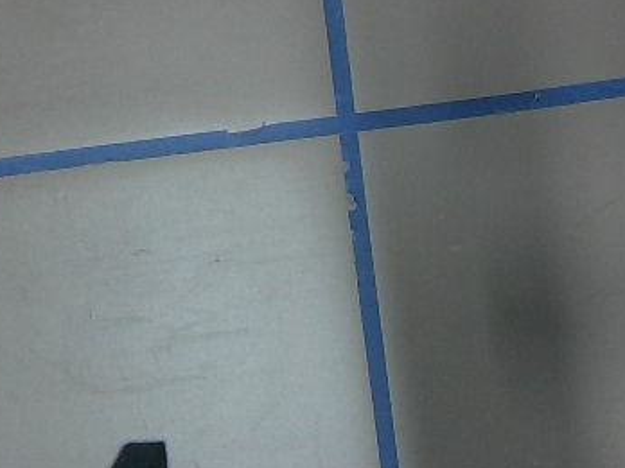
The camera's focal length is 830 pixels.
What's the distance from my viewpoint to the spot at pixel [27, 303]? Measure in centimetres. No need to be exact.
47 cm
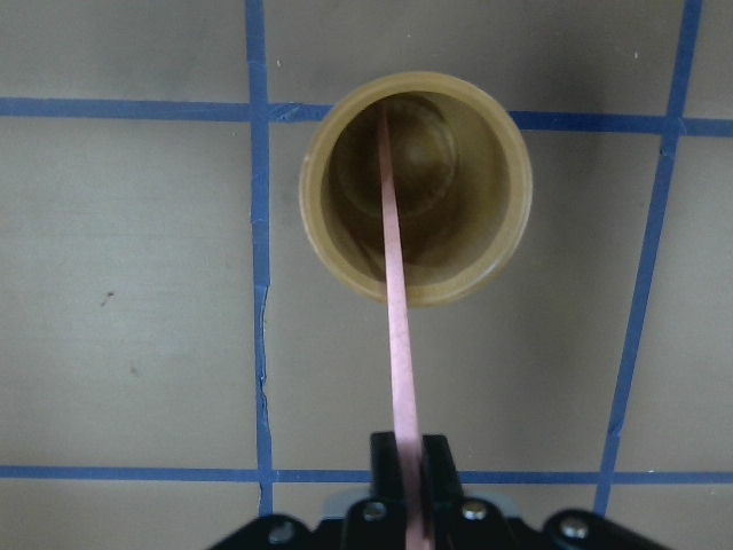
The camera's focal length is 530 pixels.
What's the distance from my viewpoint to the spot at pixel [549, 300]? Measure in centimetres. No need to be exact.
34 cm
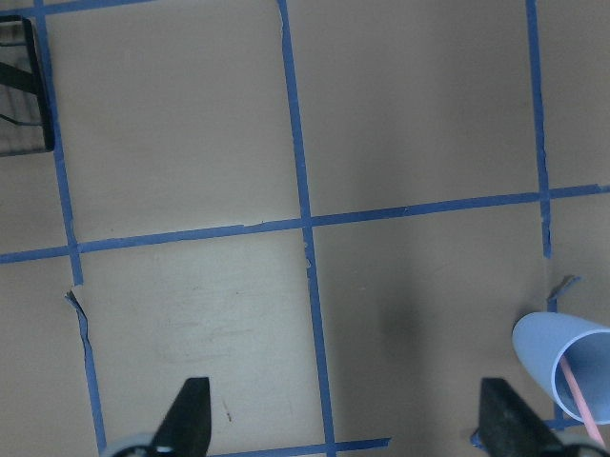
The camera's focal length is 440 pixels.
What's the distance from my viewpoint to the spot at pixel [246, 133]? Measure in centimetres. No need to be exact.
44 cm
